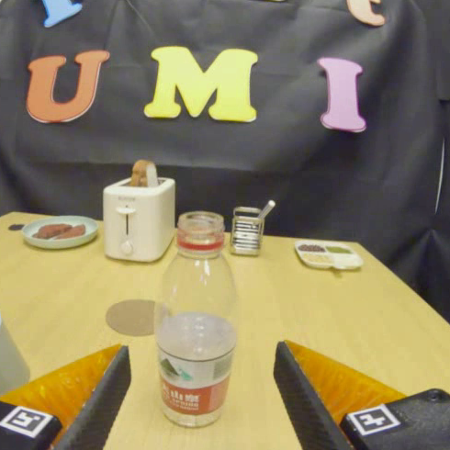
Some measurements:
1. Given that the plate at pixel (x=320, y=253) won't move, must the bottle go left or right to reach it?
right
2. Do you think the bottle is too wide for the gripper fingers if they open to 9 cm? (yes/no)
no
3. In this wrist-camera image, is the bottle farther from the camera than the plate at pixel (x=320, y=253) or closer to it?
closer
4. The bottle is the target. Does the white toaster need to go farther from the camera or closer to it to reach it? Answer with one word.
closer
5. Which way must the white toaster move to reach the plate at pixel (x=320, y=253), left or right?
right
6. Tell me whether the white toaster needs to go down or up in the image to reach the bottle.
down
